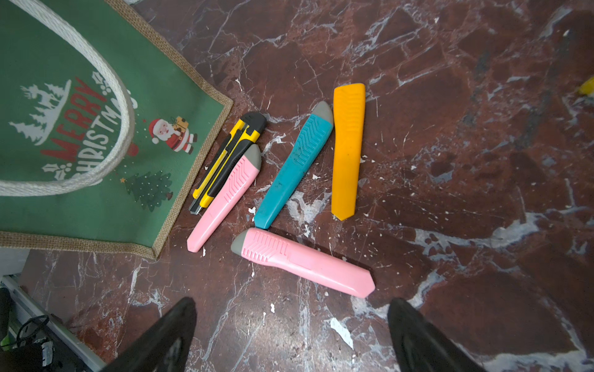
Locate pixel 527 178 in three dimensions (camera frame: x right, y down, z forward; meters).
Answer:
(0.193, -0.007, 0.169)

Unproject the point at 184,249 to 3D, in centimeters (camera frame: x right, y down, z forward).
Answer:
(-14.9, 8.2, 29.6)

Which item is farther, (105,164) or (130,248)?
(130,248)

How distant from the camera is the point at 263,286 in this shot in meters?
0.237

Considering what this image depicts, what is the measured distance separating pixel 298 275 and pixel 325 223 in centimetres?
5.9

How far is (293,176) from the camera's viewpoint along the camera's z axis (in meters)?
0.241

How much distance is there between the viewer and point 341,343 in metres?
0.194

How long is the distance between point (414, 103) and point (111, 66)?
319 mm

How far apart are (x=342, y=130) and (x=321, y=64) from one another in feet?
0.349

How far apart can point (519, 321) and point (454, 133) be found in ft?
0.479

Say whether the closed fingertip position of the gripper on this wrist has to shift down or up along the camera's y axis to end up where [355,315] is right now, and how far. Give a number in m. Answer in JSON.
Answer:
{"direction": "down", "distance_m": 0.061}

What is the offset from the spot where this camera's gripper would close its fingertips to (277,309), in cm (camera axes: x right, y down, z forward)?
(-1.4, 7.2, 13.0)

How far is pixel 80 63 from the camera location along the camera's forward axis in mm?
202

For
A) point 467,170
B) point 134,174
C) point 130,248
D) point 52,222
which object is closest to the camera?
point 467,170

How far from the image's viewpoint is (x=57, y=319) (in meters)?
0.381

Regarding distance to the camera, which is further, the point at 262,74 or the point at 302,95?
the point at 262,74

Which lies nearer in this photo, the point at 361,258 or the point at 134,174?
the point at 361,258

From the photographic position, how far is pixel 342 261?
0.665 ft

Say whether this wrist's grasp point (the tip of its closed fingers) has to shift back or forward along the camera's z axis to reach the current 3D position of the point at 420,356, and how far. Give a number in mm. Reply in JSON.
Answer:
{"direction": "back", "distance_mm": 22}

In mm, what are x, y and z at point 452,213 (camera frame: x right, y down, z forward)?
(143, 21, 184)

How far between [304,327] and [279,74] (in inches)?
11.70

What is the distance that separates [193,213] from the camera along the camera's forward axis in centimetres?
29.6

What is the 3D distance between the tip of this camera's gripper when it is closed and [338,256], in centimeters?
12.8

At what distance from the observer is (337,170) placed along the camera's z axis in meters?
0.223

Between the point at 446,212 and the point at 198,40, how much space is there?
474 millimetres

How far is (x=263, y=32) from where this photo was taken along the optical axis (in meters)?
0.333

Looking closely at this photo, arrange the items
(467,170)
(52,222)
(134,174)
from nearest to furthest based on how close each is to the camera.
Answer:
(467,170)
(52,222)
(134,174)
